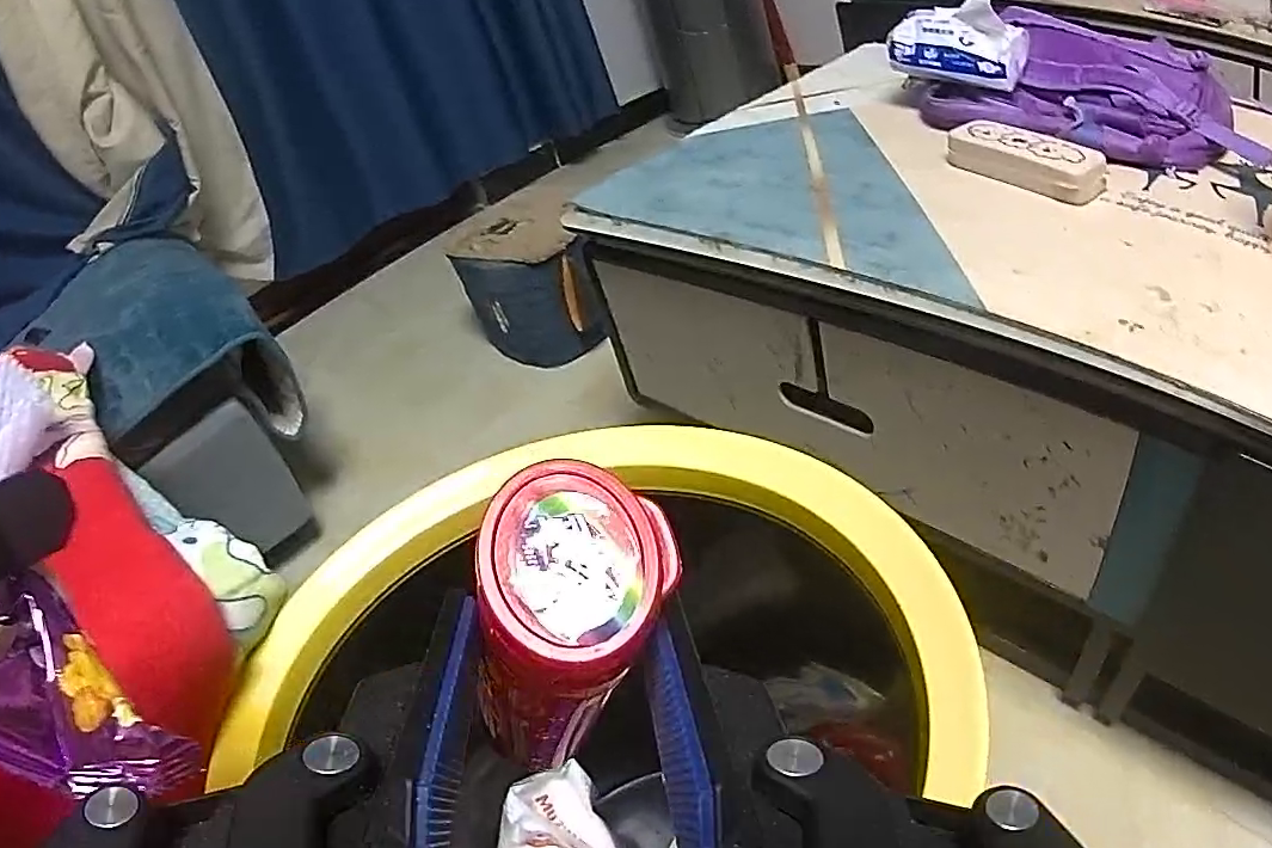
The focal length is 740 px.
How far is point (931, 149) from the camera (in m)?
0.632
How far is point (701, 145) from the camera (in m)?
0.804
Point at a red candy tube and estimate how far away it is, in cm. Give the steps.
Position in the image: (577, 565)
Edge pixels: (475, 571), (635, 657)
Span in the image = sqrt((635 - 475)**2 + (657 - 571)**2) = 182 px
Real span ~ 2.6 cm
Distance = focal length * real span / span in the image = 740 * 2.6 / 182 = 10.6 cm
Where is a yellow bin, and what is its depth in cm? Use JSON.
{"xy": [822, 510], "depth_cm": 25.0}
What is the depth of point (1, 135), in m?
1.215
